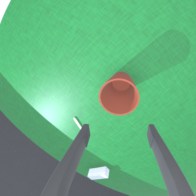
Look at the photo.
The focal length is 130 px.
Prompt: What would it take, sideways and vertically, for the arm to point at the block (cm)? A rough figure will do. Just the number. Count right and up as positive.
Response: [-7, -34]

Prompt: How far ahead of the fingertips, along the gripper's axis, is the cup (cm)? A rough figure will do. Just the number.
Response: 13

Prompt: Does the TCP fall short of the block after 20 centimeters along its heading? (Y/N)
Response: N

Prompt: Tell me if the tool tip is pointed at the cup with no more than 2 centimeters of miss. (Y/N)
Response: Y

